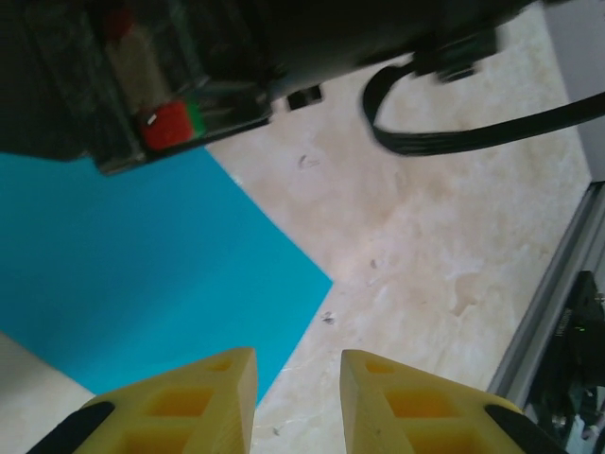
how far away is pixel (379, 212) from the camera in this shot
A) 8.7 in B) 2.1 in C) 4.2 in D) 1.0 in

A

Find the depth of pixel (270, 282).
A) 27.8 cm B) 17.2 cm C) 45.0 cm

B

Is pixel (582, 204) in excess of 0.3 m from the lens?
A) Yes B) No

A

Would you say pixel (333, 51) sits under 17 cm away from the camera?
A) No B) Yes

B

